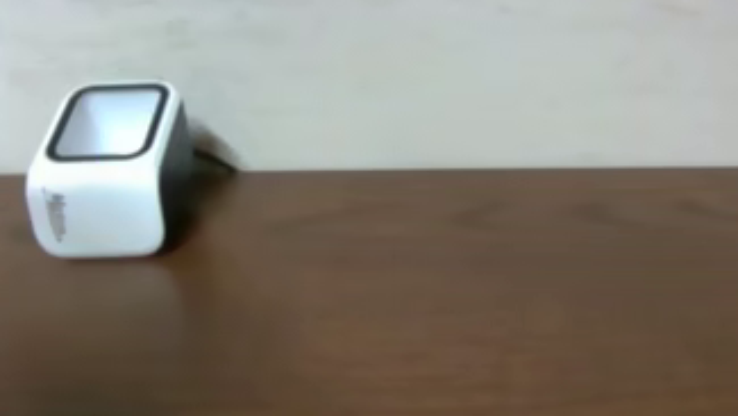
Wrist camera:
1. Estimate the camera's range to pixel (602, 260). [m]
0.456
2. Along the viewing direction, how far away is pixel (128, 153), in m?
0.494
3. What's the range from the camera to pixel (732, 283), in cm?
42.5
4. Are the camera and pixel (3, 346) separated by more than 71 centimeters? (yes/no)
no
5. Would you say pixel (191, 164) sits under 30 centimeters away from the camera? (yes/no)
no
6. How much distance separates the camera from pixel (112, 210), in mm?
482
